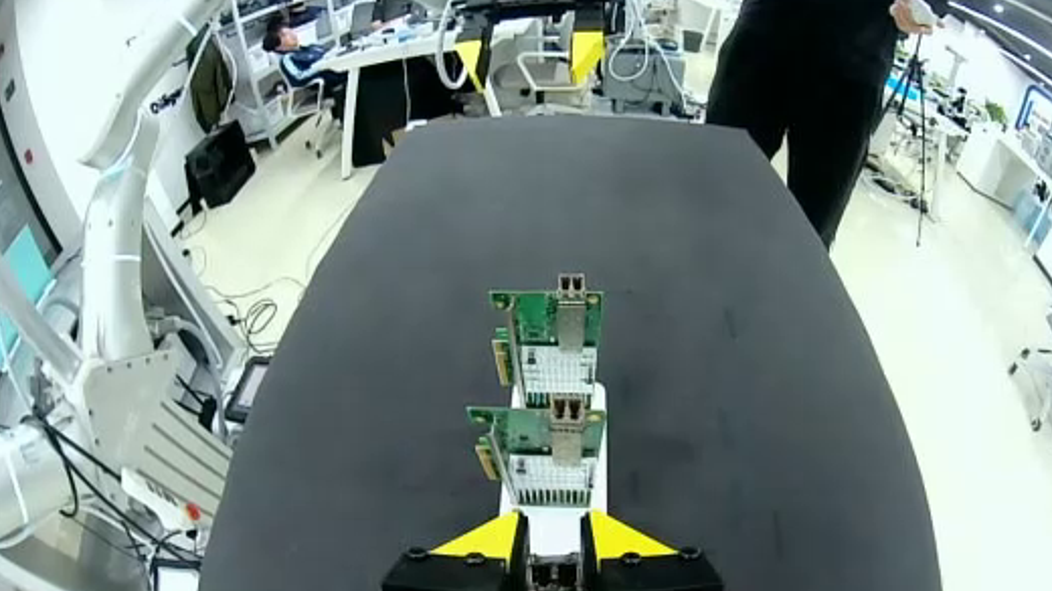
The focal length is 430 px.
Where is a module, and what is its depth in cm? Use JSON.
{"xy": [545, 349], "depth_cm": 27.0}
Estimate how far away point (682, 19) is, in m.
3.817
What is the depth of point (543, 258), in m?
0.473
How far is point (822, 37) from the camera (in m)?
0.587
